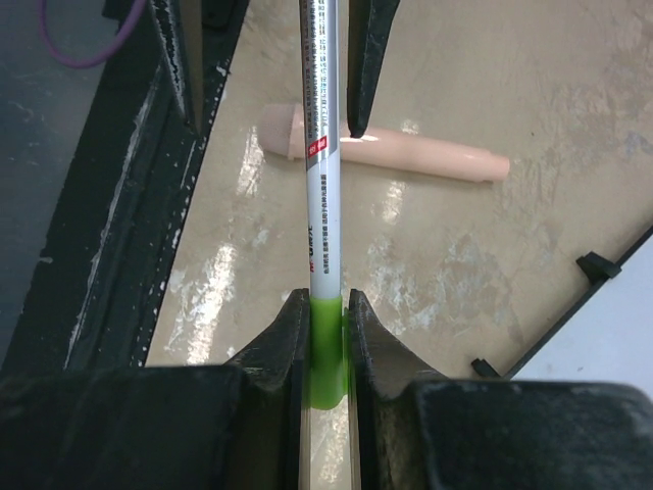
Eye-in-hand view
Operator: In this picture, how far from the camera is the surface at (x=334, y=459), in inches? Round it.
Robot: 14
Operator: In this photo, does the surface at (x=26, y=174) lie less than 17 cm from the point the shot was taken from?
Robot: No.
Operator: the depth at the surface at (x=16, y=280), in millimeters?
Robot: 348
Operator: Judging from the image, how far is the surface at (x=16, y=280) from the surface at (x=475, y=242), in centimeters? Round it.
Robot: 42
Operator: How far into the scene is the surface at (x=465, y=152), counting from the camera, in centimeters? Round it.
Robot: 37
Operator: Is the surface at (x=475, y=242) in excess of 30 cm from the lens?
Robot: Yes.
